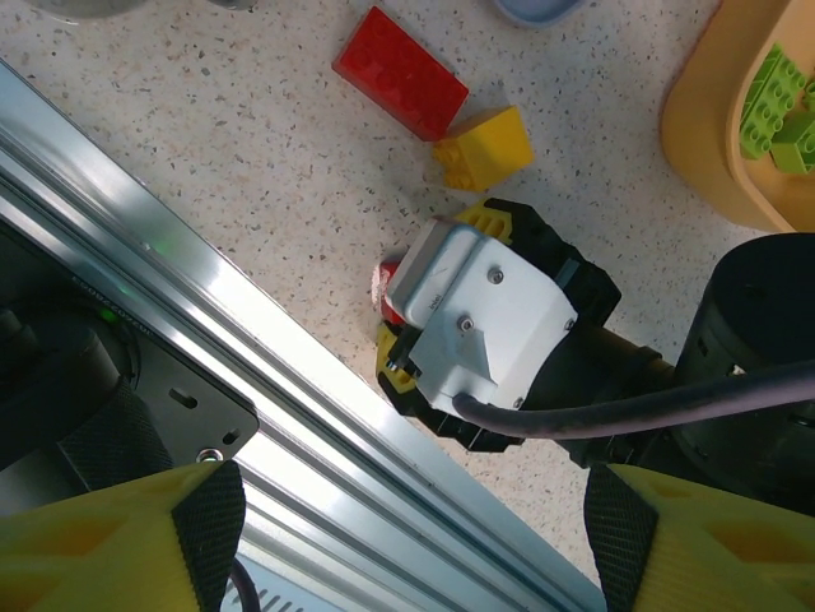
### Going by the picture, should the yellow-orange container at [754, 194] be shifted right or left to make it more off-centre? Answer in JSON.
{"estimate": "right"}

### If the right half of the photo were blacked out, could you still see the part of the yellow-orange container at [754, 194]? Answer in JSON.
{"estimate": "no"}

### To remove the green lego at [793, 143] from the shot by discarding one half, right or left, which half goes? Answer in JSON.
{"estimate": "right"}

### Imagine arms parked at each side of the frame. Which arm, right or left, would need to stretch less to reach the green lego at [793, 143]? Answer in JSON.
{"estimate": "right"}

